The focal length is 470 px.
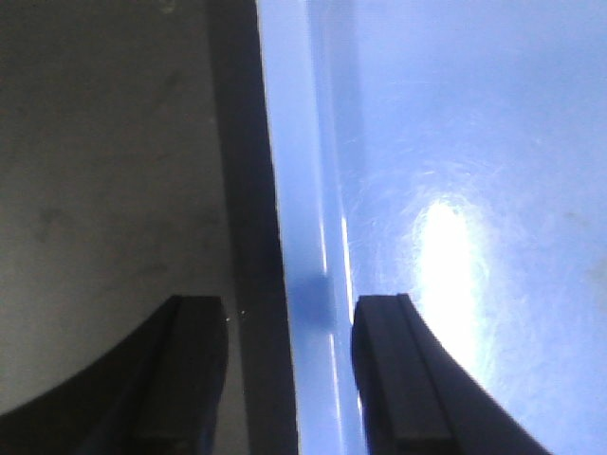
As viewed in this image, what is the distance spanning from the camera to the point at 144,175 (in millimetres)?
163

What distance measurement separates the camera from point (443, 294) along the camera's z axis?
16.3 centimetres

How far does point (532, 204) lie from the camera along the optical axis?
0.161 m

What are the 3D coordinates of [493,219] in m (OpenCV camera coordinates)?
(0.069, 0.004, 0.162)

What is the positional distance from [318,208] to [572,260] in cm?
9.4

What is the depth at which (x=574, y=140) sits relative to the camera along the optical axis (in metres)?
0.161

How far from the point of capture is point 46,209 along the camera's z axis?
161mm

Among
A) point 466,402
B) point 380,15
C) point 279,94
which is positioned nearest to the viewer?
point 466,402

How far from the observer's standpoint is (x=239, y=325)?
0.545 feet

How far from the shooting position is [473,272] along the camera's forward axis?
0.162m

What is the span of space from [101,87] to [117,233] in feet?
0.167

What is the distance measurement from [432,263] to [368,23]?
8.5cm

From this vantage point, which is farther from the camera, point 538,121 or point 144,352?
point 538,121

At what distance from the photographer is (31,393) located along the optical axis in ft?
0.535

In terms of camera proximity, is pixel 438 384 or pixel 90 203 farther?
pixel 90 203

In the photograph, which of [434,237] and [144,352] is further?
[434,237]

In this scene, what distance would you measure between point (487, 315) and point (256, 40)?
12.4 cm

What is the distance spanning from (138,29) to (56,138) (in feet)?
0.155

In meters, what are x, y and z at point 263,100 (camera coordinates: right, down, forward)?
(-0.010, -0.037, 0.163)

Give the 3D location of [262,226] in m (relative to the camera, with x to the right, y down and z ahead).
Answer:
(-0.011, 0.007, 0.166)

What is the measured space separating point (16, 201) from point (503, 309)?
0.559 feet

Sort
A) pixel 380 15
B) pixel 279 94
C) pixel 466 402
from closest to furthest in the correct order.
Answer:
pixel 466 402 → pixel 279 94 → pixel 380 15

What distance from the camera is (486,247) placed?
0.162 meters
